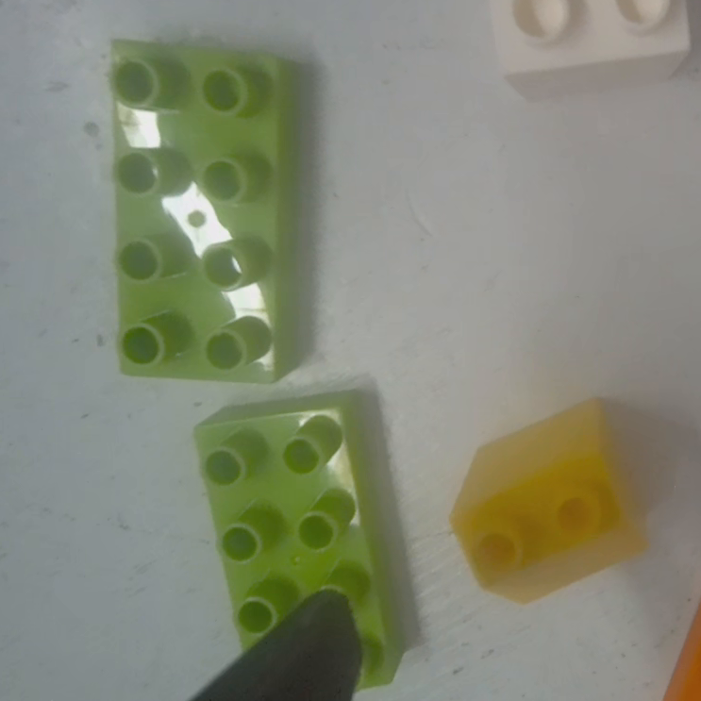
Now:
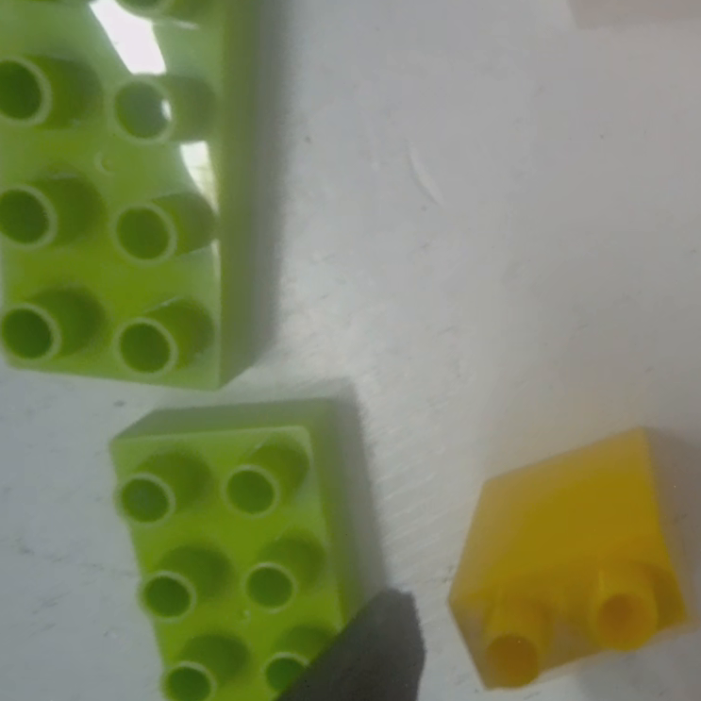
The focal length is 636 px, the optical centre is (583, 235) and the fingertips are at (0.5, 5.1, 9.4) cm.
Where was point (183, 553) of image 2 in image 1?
[249, 513]
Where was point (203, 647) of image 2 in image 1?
[264, 588]
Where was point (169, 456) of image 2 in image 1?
[239, 435]
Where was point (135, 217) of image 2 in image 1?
[217, 256]
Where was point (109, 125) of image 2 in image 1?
[200, 192]
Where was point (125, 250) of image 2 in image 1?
[210, 280]
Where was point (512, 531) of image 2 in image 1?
[498, 483]
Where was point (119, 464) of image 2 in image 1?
[201, 445]
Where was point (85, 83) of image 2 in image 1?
[183, 165]
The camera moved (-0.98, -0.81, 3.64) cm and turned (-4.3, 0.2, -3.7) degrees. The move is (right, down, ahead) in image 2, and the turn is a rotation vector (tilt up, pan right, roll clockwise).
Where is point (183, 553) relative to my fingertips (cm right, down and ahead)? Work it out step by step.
In image 1: (249, 513)
Lens distortion: small
Corrected for the turn = (249, 513) rotated by (4.3, -0.2, 3.7) degrees = (240, 437)
Disparity in y = 437 - 553 = -116 px
Pixels from centre = 437 - 235 = 202 px
Depth = (focal length * move down - pixels from centre * move ahead) / disparity = (636 * (-0.81) - 202 * 3.64) / (-116) = (-515.16 - 735.28) / (-116) = -1250.44 / (-116) = 10.8 cm
Right of the camera ~ -6.8 cm
Down from the camera ~ 5.0 cm
Offset = (right, down, depth) - fingertips = (-6.8, 5.0, 10.8) - (0.5, 5.1, 9.4) = (-7.3, -0.1, 1.4) cm
Between the fingers? no
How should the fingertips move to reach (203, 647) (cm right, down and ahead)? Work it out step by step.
In image 1: (264, 588)
Lens distortion: small
Corrected for the turn = (264, 588) rotated by (4.3, -0.2, 3.7) degrees = (253, 508)
Disparity in y = 508 - 647 = -139 px
Pixels from centre = 508 - 235 = 273 px
Depth = (focal length * move down - pixels from centre * move ahead) / disparity = (636 * (-0.81) - 273 * 3.64) / (-139) = (-515.16 - 993.72) / (-139) = -1508.88 / (-139) = 10.9 cm
Right of the camera ~ -6.6 cm
Down from the camera ~ 6.6 cm
Offset = (right, down, depth) - fingertips = (-6.6, 6.6, 10.9) - (0.5, 5.1, 9.4) = (-7.1, 1.5, 1.5) cm
Between the fingers? no
